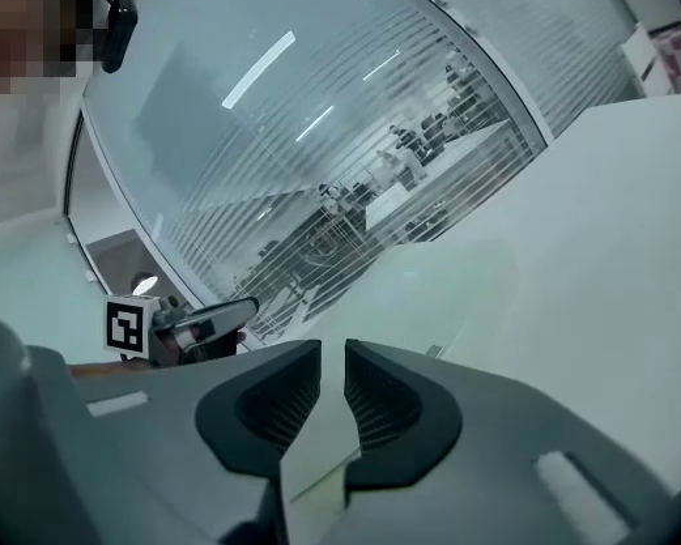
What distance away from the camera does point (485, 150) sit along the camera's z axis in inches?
13.44

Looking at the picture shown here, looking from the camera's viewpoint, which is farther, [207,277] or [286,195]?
[207,277]

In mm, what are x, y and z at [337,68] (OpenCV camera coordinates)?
(-1, -447, 300)

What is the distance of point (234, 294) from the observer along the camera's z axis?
596 mm

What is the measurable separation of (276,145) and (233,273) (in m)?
0.397

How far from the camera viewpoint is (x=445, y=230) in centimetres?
44.6

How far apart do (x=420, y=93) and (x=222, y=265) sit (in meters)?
0.703

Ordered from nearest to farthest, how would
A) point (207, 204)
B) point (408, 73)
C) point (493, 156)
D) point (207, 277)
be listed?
1. point (408, 73)
2. point (493, 156)
3. point (207, 204)
4. point (207, 277)

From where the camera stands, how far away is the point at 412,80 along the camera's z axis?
0.295 m

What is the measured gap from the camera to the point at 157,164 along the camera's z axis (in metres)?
0.422

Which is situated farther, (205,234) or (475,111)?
(205,234)

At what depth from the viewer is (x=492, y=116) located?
300mm

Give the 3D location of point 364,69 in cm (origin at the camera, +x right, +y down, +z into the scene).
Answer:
(5.7, -43.7, 29.6)

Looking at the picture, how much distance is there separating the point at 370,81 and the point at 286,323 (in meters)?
0.705

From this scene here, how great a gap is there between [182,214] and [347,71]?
2.005ft

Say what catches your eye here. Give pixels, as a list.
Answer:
- folder (442,290)

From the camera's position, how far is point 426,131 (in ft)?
1.143

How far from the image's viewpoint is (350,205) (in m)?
0.454
